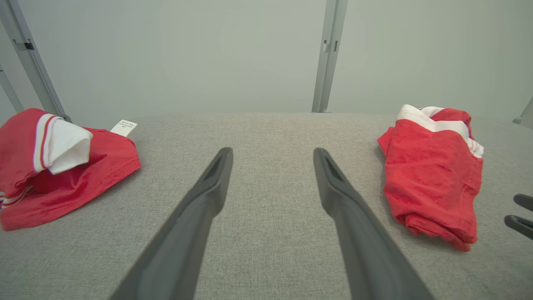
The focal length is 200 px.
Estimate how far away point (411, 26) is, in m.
0.695
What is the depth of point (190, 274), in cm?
6.1
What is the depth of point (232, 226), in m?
0.220
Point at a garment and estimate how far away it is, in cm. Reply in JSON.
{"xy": [430, 147], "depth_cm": 25.1}
